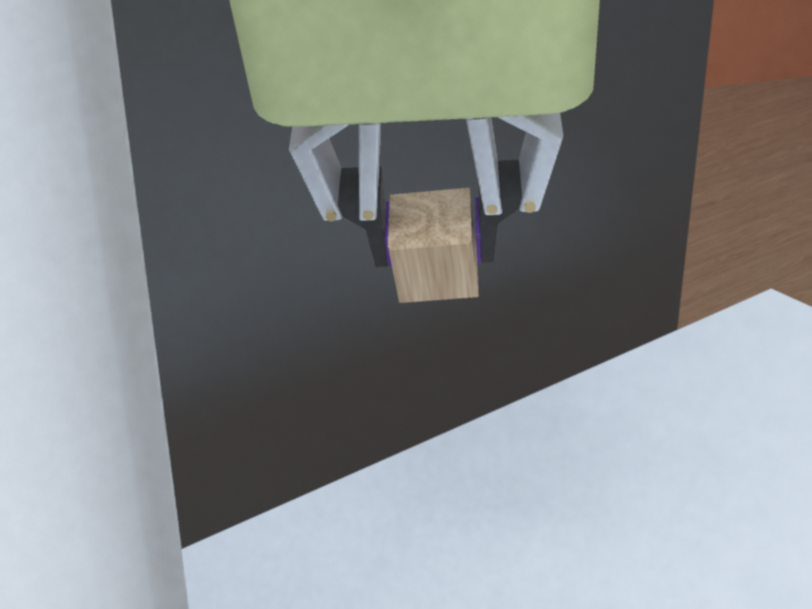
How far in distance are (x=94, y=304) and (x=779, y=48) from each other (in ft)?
13.058

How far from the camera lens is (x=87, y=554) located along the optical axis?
147mm

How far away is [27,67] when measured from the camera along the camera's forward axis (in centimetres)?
12.0

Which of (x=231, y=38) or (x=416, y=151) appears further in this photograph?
(x=416, y=151)

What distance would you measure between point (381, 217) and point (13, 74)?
0.293 meters

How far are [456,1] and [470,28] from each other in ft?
0.036

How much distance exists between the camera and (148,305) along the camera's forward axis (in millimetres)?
156

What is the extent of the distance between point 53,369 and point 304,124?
0.781ft

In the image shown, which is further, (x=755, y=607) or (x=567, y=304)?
(x=567, y=304)

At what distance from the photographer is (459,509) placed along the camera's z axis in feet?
2.167

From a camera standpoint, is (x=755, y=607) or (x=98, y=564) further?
(x=755, y=607)

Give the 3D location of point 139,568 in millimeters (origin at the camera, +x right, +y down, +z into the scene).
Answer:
(-41, 41, 156)

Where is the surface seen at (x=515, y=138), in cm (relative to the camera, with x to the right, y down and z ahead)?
(8.8, -13.4, 81.1)

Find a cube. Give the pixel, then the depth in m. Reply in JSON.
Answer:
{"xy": [433, 245], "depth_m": 0.413}

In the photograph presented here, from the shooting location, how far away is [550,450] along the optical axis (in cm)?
71.2

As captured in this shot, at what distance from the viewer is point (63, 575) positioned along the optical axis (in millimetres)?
146

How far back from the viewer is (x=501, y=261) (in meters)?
0.856

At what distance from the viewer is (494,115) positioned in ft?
1.168
